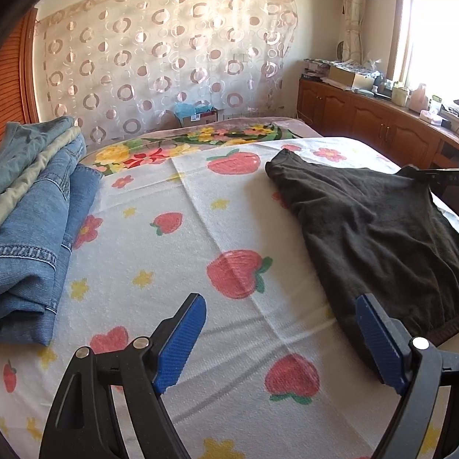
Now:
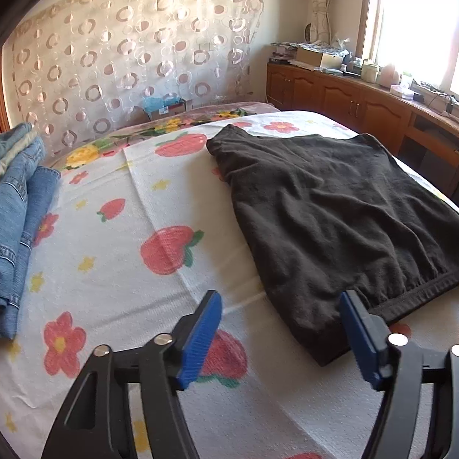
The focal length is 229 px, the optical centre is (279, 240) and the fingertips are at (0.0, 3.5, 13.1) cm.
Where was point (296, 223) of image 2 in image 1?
[360, 258]
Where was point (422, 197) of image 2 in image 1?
[456, 234]
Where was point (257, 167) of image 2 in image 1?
[325, 200]
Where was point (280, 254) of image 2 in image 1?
[350, 287]
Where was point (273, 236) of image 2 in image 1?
[343, 270]
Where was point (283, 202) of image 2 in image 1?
[347, 237]
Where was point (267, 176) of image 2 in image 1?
[334, 211]
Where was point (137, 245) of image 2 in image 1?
[202, 265]
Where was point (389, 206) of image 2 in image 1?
[434, 243]
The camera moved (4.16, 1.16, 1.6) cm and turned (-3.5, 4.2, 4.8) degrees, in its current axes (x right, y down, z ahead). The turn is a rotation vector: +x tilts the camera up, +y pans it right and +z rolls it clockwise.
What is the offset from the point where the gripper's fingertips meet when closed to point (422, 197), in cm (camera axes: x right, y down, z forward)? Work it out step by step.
Match in image 1: (456, 234)
Lens distortion: too large to triangulate
Depth ≈ 21.3 cm
Right of the camera ≈ 15.7 cm
Down from the camera ≈ -4.7 cm
Offset = (right, down, depth) − fingertips = (15.7, -4.7, 21.3) − (0.0, 3.5, 13.1) = (15.7, -8.2, 8.2) cm
Would closing now pinch that exact spot? no
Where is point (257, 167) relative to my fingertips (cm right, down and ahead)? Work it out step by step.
Match in image 1: (325, 200)
Lens distortion: small
Without the rotation = (325, 200) rotated by (3.5, -4.2, -4.8) degrees = (304, 183)
Disparity in x = 304 − 257 = 47 px
Pixels from centre = 304 − 279 = 25 px
Depth = (focal length × move right − pixels from centre × move ahead) ÷ disparity = (229 × 4.16 − 25 × 1.6) ÷ 47 = (952.64 − 40) ÷ 47 = 912.64 ÷ 47 = 19.4 cm
Right of the camera ≈ -2.0 cm
Down from the camera ≈ -6.4 cm
Offset = (right, down, depth) − fingertips = (-2.0, -6.4, 19.4) − (0.0, 3.5, 13.1) = (-2.0, -9.9, 6.3) cm
Would closing now pinch that exact spot? no
